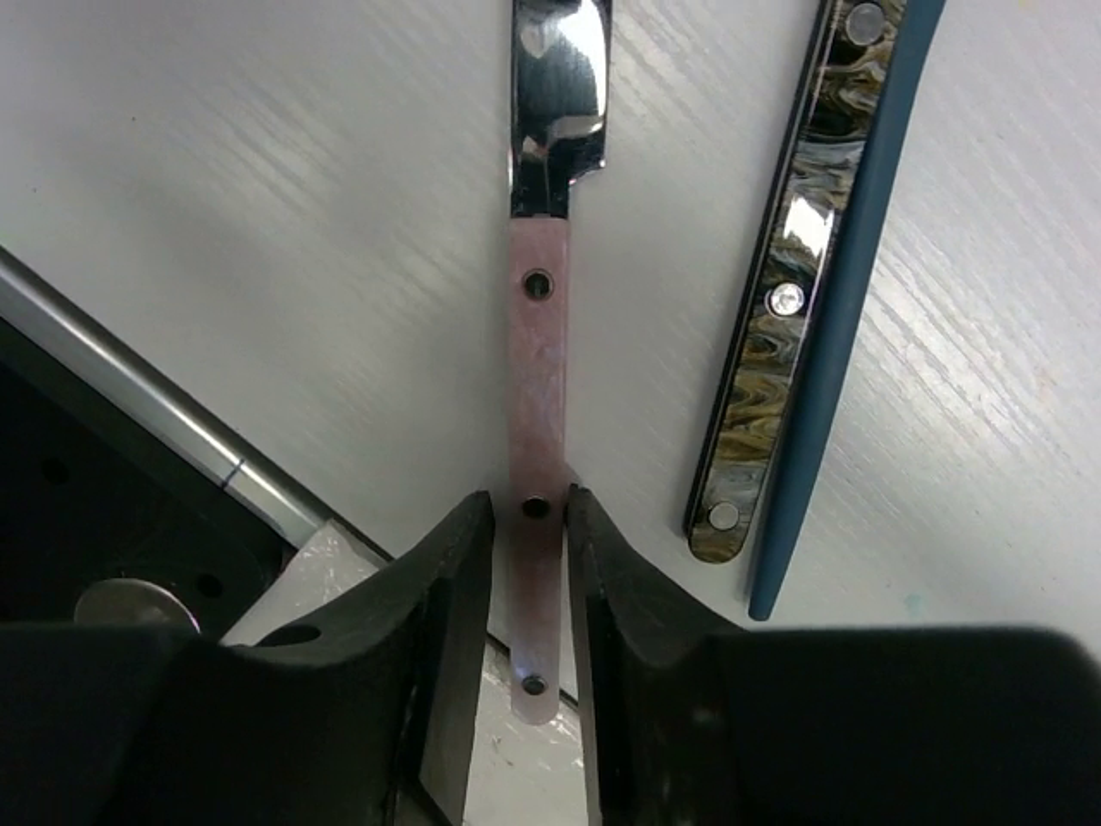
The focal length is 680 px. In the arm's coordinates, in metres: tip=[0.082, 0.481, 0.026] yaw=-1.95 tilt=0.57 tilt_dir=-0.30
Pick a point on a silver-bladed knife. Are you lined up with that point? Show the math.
Silver-bladed knife: pixel (537, 360)
Where the gripper would land: (530, 505)
Offset right in the image ≈ 0.003 m
Offset up in the image ≈ 0.033 m
Image right, in the arm's axes = (cos(yaw), sin(yaw)) = (cos(-1.95), sin(-1.95)) = (-0.370, -0.929)
Image up, in the arm's axes = (-sin(yaw), cos(yaw)) = (0.929, -0.370)
Move = offset right · image right + offset up · image up = 0.003 · (-0.370, -0.929) + 0.033 · (0.929, -0.370) = (0.030, -0.015) m
New position = tip + move = (0.082, 0.481) + (0.030, -0.015) = (0.112, 0.466) m
Distance to move = √(0.030² + (-0.015)²) = 0.034 m
Lined up (within 0.02 m)? 0.034 ≥ 0.02, so no
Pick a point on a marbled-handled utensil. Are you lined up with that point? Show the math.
Marbled-handled utensil: pixel (792, 293)
Where the gripper would land: (530, 505)
Offset right in the image ≈ 0.051 m
Offset up in the image ≈ 0.046 m
Image right, in the arm's axes = (cos(yaw), sin(yaw)) = (cos(-1.95), sin(-1.95)) = (-0.370, -0.929)
Image up, in the arm's axes = (-sin(yaw), cos(yaw)) = (0.929, -0.370)
Move = offset right · image right + offset up · image up = 0.051 · (-0.370, -0.929) + 0.046 · (0.929, -0.370) = (0.024, -0.064) m
New position = tip + move = (0.082, 0.481) + (0.024, -0.064) = (0.106, 0.417) m
Distance to move = √(0.024² + (-0.064)²) = 0.068 m
Lined up (within 0.02 m)? 0.068 ≥ 0.02, so no
